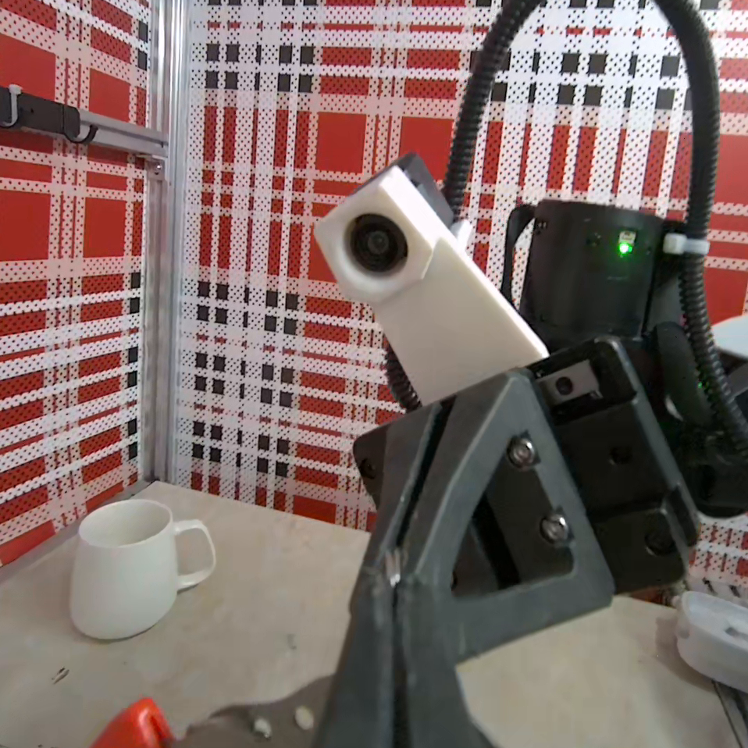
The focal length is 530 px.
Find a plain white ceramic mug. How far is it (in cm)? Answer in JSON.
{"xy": [125, 578], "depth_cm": 47.3}
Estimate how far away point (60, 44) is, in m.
0.575
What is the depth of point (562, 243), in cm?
23.6
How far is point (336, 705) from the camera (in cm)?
6.5
